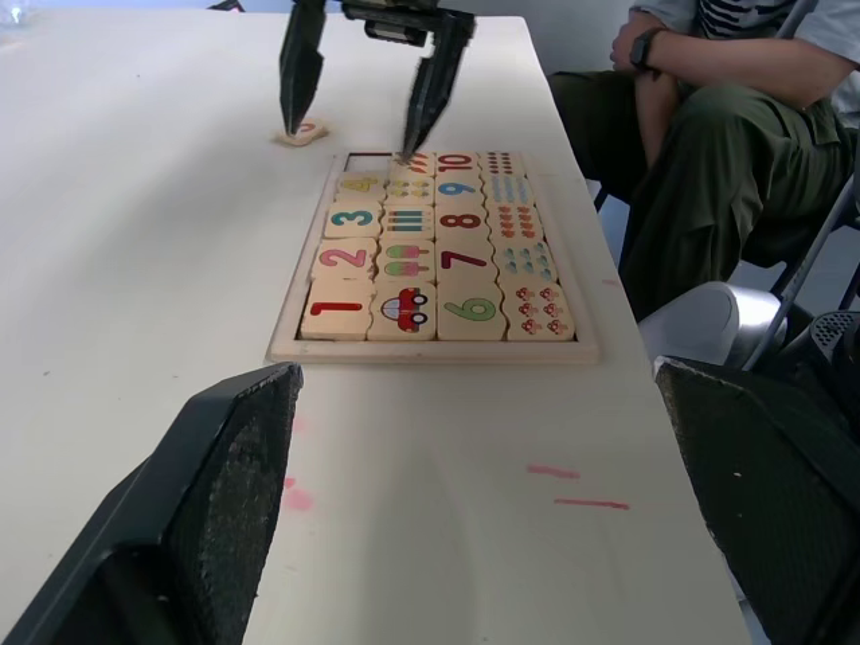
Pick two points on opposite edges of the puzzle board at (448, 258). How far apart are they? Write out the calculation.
Actual size ≈ 13.5 cm
Edge pixels: (300, 258), (569, 258)
Size in pixels = 569 - 300 = 269 px
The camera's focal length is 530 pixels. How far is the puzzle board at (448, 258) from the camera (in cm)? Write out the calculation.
Depth = focal length · actual size / size in pixels = 530 · 13.5 / 269 = 26.6 cm
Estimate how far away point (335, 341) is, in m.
0.22
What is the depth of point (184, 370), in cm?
20.7
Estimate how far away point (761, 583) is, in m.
0.07
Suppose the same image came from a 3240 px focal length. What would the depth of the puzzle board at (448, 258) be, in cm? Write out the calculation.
Depth = focal length · actual size / size in pixels = 3240 · 13.5 / 269 = 162.6 cm
